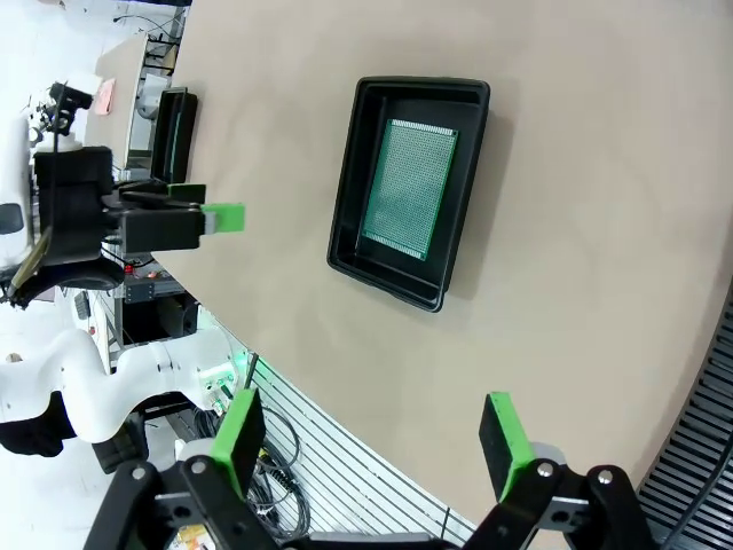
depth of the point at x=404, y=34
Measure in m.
It's about 0.355 metres away.

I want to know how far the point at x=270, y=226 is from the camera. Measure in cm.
The depth is 52.1 centimetres.

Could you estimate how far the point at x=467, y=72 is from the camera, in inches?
It's 12.6 inches away.

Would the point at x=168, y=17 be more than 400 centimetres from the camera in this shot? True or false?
false

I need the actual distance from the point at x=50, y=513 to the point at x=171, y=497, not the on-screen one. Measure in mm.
The distance is about 3542 millimetres.

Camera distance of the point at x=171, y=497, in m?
About 0.084 metres.

